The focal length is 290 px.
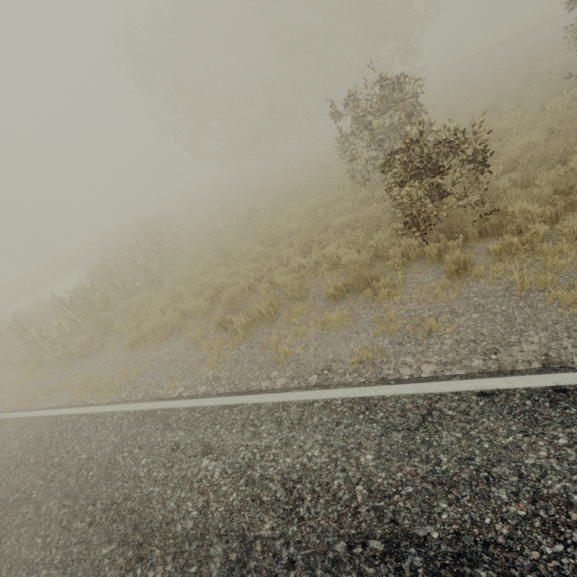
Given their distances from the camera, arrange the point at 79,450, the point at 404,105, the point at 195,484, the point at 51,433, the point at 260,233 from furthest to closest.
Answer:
the point at 260,233 > the point at 404,105 > the point at 51,433 > the point at 79,450 > the point at 195,484

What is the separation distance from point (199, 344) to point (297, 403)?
11.7 ft

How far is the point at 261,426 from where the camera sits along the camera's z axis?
4.18m

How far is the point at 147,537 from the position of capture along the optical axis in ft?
11.4

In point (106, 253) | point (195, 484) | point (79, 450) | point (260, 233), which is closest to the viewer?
point (195, 484)

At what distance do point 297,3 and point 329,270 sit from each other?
30.0m

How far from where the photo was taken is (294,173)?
2050 cm

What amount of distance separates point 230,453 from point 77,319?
8.88 metres

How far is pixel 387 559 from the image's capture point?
2479 mm

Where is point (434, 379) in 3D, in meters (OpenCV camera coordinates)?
(1.92, 1.19, 3.80)

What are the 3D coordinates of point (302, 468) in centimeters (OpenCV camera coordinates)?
(17, 214, 343)

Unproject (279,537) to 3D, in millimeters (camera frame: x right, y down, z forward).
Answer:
(-96, 2530, 2928)

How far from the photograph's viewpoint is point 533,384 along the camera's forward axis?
10.5ft

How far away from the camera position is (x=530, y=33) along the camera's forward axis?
3041 centimetres

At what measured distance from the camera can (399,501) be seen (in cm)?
278

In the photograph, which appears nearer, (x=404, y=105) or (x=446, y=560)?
(x=446, y=560)

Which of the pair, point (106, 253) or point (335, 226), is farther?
point (106, 253)

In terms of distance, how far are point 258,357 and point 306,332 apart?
109 centimetres

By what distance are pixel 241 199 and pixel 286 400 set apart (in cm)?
1790

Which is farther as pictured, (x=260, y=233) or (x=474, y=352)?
(x=260, y=233)

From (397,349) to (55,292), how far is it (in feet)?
103

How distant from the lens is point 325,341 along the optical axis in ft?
17.7

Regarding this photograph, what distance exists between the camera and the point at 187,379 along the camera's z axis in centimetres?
617
